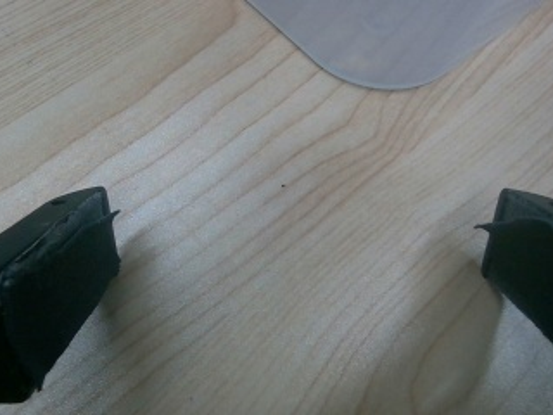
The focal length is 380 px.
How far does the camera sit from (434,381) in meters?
0.085

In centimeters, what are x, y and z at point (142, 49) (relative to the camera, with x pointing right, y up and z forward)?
(-4.4, 5.2, 12.2)

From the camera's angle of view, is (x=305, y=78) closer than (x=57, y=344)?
No

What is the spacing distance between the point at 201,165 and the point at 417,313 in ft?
0.225

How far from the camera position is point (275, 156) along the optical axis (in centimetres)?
10.7

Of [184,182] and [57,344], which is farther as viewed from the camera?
[184,182]

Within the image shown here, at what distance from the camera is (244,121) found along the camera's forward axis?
0.365ft

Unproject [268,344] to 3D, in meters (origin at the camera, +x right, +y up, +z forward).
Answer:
(-0.002, -0.032, 0.088)

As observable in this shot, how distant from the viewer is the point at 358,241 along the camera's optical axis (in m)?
0.098

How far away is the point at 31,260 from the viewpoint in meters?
0.058

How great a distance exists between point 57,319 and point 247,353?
41 mm

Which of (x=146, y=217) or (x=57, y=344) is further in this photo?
(x=146, y=217)

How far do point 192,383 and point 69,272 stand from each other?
0.038m

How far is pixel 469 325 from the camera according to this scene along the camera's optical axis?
9.0 cm

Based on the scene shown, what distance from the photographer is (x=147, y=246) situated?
9.6 centimetres

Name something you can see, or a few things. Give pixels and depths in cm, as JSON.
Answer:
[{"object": "box", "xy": [389, 38], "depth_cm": 12.5}]

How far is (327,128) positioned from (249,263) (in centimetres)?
4.6

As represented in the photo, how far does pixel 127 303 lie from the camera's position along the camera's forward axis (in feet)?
0.298
